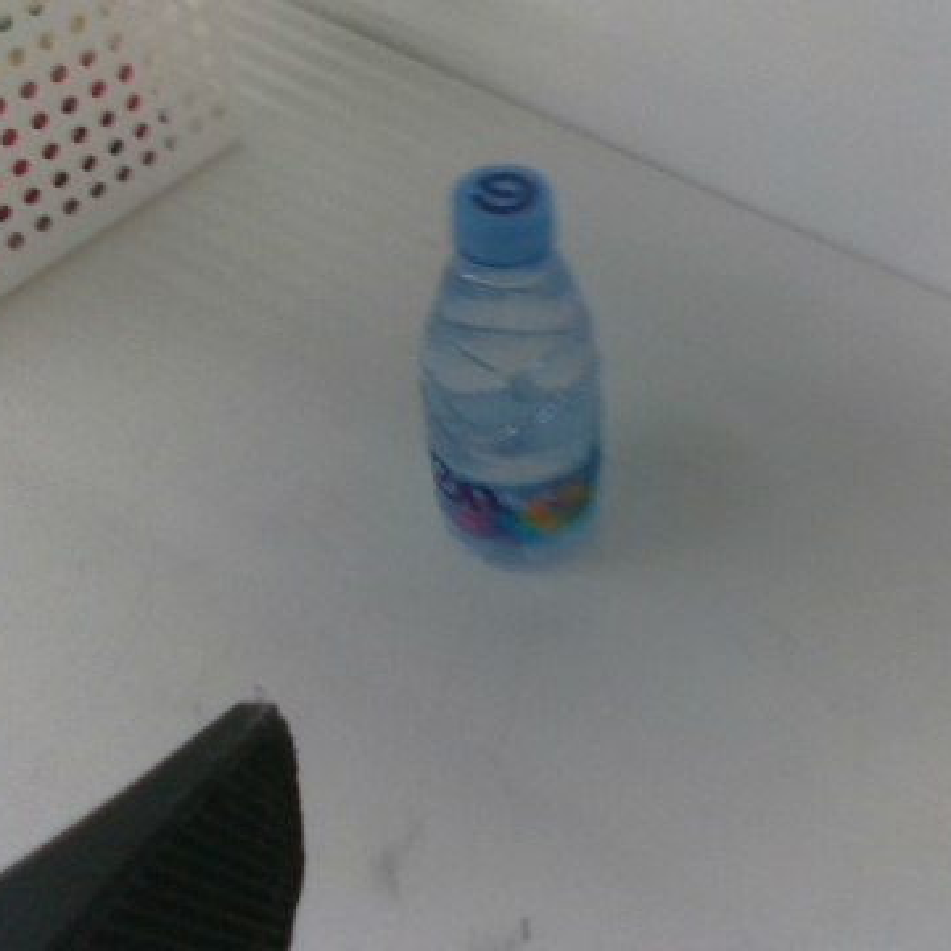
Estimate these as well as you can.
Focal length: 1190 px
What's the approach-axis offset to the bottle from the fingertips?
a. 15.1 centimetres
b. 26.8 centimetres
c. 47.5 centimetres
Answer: b. 26.8 centimetres
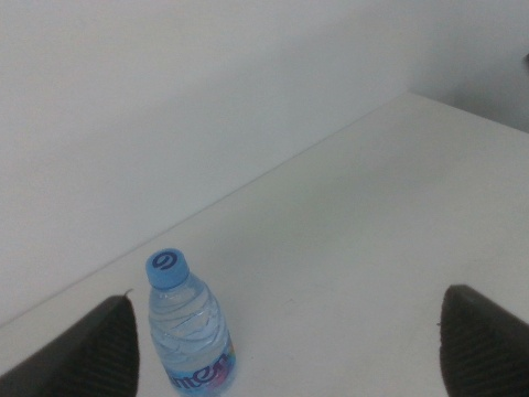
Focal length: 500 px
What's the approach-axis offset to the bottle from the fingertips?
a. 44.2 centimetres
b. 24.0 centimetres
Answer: b. 24.0 centimetres
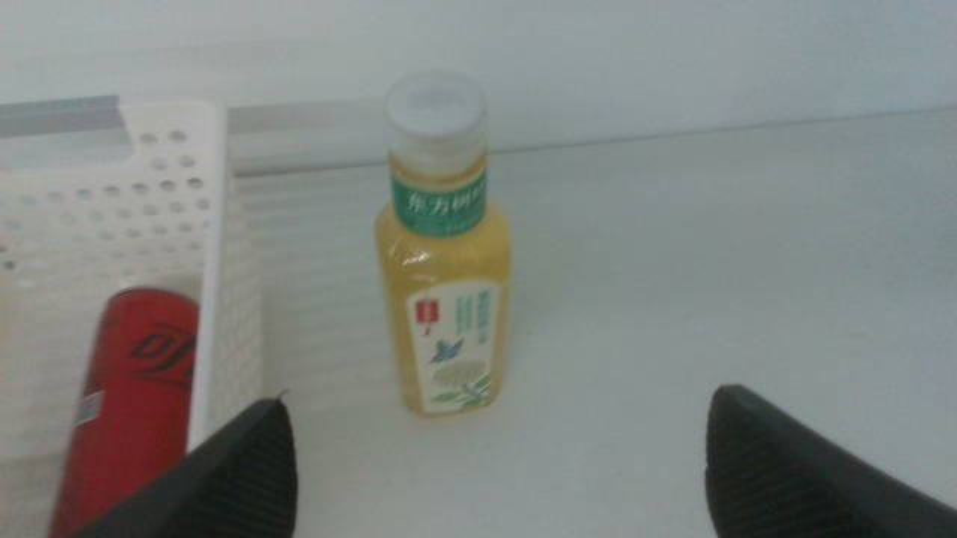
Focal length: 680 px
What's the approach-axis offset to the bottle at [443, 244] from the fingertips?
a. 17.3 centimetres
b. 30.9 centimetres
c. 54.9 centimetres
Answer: a. 17.3 centimetres
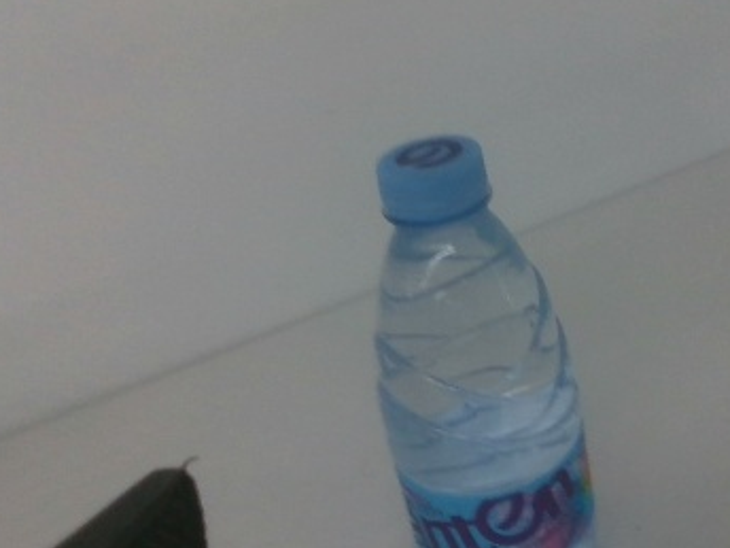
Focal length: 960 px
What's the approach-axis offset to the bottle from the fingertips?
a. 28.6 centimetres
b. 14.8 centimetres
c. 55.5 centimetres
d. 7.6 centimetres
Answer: b. 14.8 centimetres
